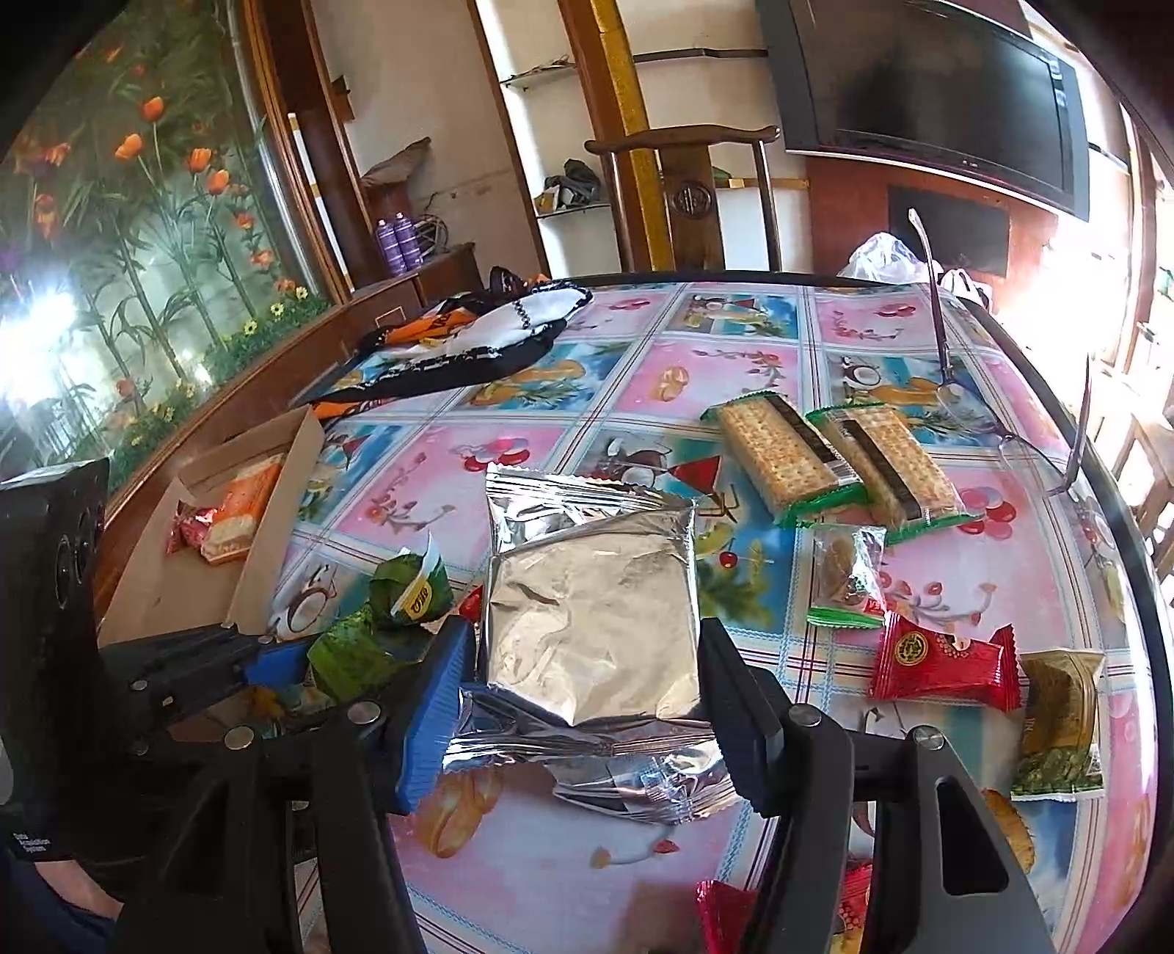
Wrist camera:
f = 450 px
- For the silver foil packet @ (588,621) to reach the green packet @ (797,472), which vertical direction in the image does it need to move?
- Up.
- Tell me if the red packet @ (919,660) is up or down from the green packet @ (797,472) in this photo.
- Down.
- To end up at the orange packet @ (234,525), should the green packet @ (797,472) be nudged left or right?
- Left.
- Is the silver foil packet @ (588,621) broader than 100 mm? True or false?
- False.
- To reach the red packet @ (919,660), does the silver foil packet @ (588,621) need to go left or right, judging by the image?
- Right.
- When the orange packet @ (234,525) is moved over to the red packet @ (919,660), does it end up farther from the camera or closer to it?
- Closer.
